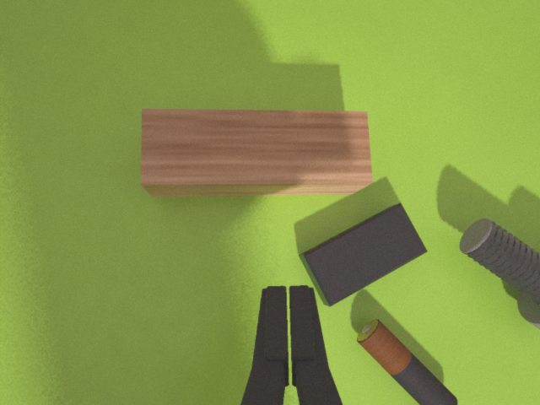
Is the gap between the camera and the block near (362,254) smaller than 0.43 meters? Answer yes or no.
yes
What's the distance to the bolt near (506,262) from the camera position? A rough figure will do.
Maybe 0.18 meters.
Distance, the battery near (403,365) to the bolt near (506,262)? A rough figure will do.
roughly 0.07 meters
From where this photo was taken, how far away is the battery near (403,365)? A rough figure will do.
I'd estimate 0.18 meters.
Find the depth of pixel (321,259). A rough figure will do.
That's 0.18 meters.
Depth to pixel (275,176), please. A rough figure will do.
Roughly 0.17 meters.
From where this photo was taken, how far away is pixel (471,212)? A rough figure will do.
0.21 meters from the camera.
